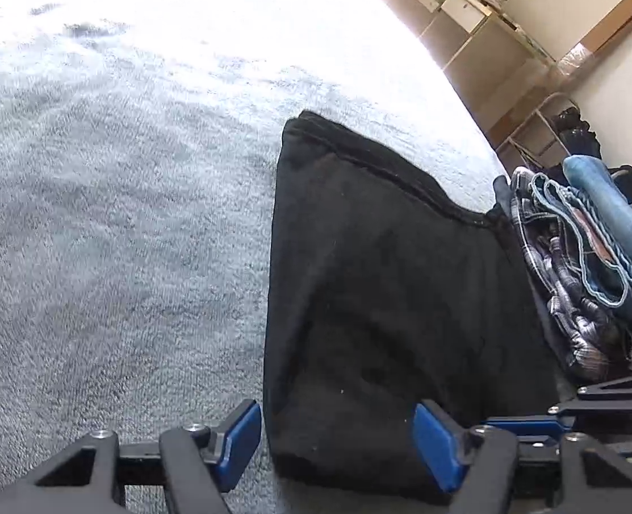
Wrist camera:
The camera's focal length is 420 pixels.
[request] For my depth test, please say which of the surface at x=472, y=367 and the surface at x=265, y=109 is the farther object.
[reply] The surface at x=265, y=109 lies farther out.
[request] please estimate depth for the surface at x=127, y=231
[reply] I'd estimate 0.215 m.
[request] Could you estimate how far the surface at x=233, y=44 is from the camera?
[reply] Looks like 0.420 m.
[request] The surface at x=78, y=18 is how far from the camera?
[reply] Approximately 0.330 m.
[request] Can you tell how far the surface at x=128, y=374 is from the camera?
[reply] I'd say 0.169 m.
